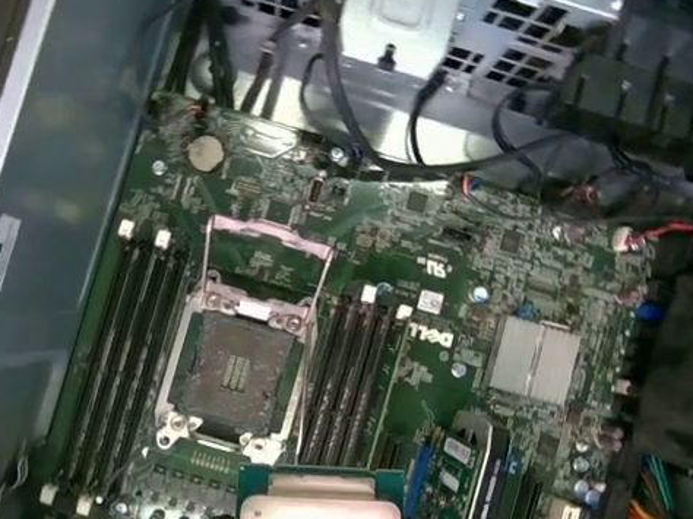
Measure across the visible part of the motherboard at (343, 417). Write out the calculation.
Physical span ≈ 30.7 cm
Opposite edges: (77, 342), (607, 492)
Apparent span = sqrt((607 - 77)^2 + (492 - 342)^2) = 551 px
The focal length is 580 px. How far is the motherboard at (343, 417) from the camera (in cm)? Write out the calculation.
Depth = focal length * physical span / apparent span = 580 * 30.7 / 551 = 32.3 cm
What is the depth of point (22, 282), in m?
0.241
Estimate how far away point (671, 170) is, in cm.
32.6
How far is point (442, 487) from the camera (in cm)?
28.6
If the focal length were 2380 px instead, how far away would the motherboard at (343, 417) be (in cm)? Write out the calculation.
Depth = focal length * physical span / apparent span = 2380 * 30.7 / 551 = 132.6 cm
